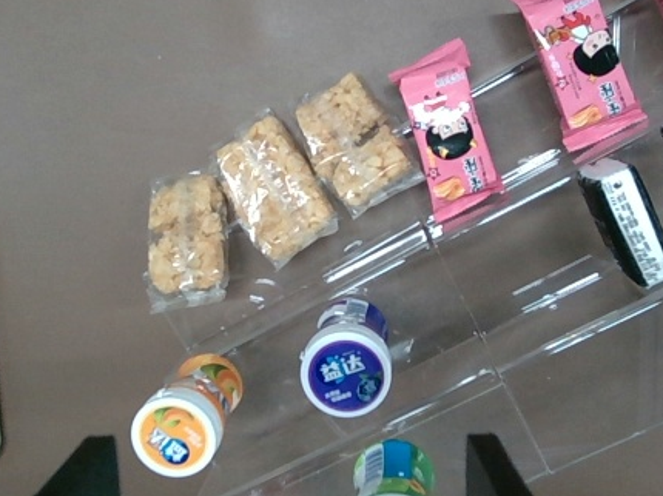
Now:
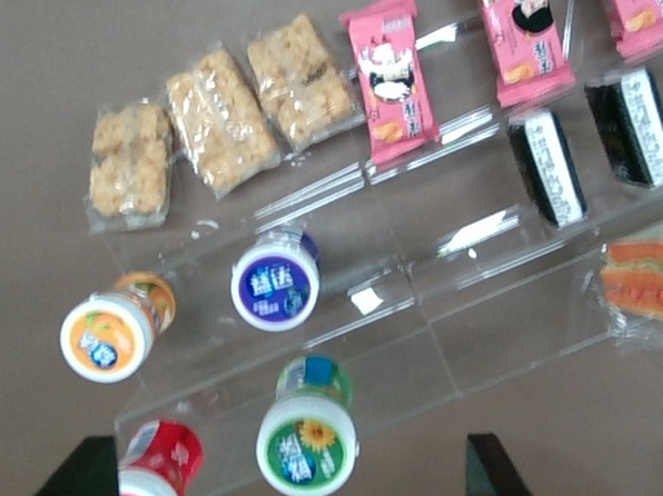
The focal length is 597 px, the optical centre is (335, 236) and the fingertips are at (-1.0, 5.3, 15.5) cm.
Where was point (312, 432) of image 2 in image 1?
out of view
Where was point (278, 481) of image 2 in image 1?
out of view
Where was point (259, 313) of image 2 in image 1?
[332, 400]
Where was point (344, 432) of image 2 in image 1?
out of view
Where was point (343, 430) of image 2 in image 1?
out of view
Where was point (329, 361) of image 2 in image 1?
[407, 443]
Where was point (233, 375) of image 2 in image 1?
[308, 459]
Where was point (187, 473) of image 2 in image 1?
out of view
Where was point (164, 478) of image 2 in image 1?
out of view
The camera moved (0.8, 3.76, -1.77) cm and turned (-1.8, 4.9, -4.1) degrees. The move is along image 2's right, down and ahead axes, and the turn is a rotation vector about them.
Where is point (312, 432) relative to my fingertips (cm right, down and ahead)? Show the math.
In image 1: out of view, so can't triangulate
Depth ≈ 32.4 cm
Right of the camera = (x - centre x) · depth / focal length = (312 - 335) · 32.4 / 597 = -1.2 cm
Down from the camera = (y - centre y) · depth / focal length = (432 - 236) · 32.4 / 597 = 10.6 cm
Offset = (right, down, depth) - fingertips = (-1.2, 10.6, 32.4) - (-1.0, 5.3, 15.5) = (-0.2, 5.3, 16.9) cm
Between the fingers? no
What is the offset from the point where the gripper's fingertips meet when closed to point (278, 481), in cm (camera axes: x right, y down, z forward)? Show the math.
In image 1: out of view, so can't triangulate
Depth ≈ 32.9 cm
Right of the camera = (x - centre x) · depth / focal length = (278 - 335) · 32.9 / 597 = -3.1 cm
Down from the camera = (y - centre y) · depth / focal length = (481 - 236) · 32.9 / 597 = 13.5 cm
Offset = (right, down, depth) - fingertips = (-3.1, 13.5, 32.9) - (-1.0, 5.3, 15.5) = (-2.1, 8.2, 17.4) cm
Between the fingers? no
